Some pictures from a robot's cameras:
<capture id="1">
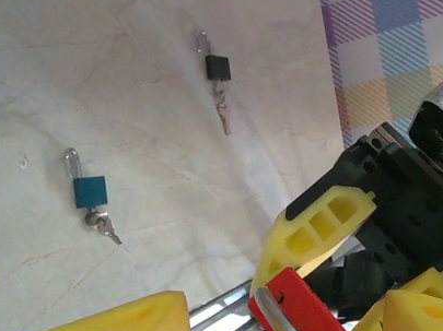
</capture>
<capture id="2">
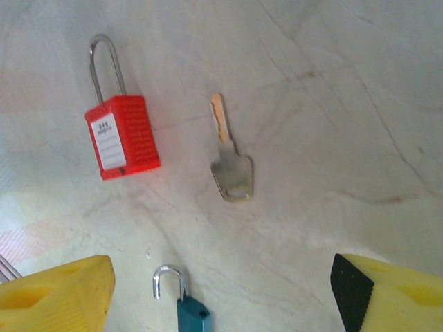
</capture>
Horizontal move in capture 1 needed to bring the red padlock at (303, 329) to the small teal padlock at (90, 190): left.
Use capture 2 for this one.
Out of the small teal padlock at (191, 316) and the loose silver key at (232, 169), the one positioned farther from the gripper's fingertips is the small teal padlock.
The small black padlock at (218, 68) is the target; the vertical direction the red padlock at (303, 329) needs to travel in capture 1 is up.
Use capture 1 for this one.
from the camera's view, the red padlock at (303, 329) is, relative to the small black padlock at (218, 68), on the right.
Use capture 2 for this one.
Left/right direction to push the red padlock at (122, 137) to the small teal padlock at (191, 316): right.
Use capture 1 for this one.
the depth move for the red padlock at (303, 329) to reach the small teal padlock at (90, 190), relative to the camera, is farther
